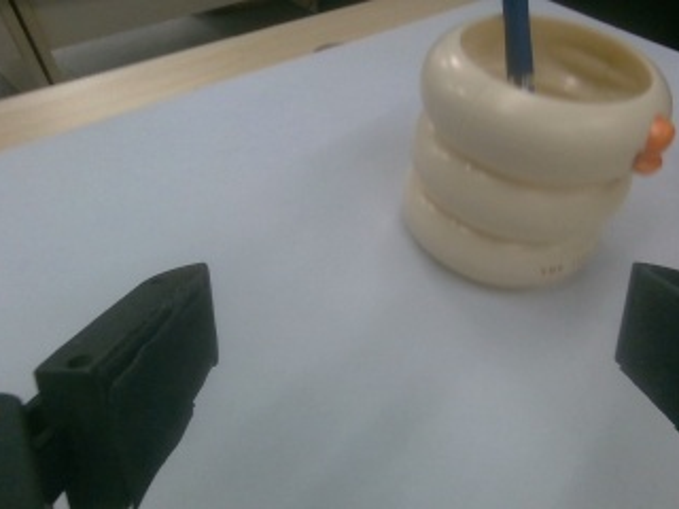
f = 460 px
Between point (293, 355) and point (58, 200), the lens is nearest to point (293, 355).
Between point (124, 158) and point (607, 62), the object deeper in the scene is point (124, 158).
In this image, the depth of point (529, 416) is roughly 18 centimeters.
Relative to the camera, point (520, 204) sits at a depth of 18 centimeters.
